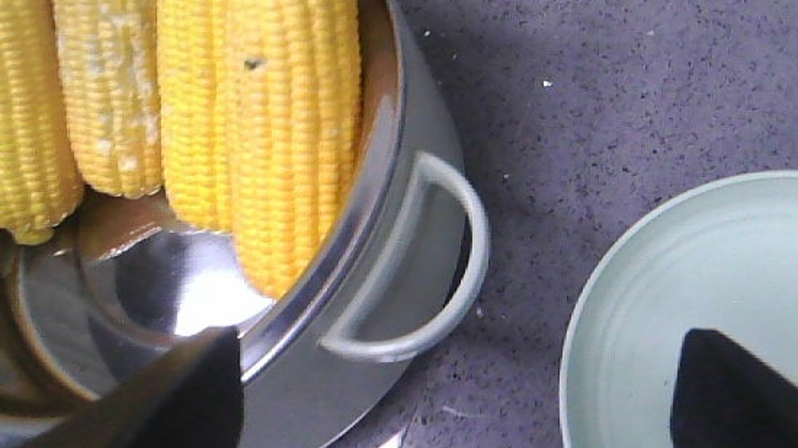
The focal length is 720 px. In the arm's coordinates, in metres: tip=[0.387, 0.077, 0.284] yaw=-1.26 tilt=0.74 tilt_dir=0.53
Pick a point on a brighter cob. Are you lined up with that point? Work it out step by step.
Brighter cob: pixel (39, 182)
Going straight down, the gripper lands at: (551, 432)
Offset right in the picture ≈ -0.208 m
Offset up in the picture ≈ 0.097 m
Picture right, in the arm's axes = (cos(yaw), sin(yaw)) = (cos(-1.26), sin(-1.26)) = (0.306, -0.952)
Picture up, in the arm's axes = (-sin(yaw), cos(yaw)) = (0.952, 0.306)
Move = offset right · picture right + offset up · picture up = -0.208 · (0.306, -0.952) + 0.097 · (0.952, 0.306) = (0.029, 0.228) m
Target = tip + move = (0.387, 0.077) + (0.029, 0.228) = (0.416, 0.305) m
Length of the move = √(0.029² + 0.228²) = 0.230 m
Lined up (within 0.02 m)? 0.230 ≥ 0.02, so no
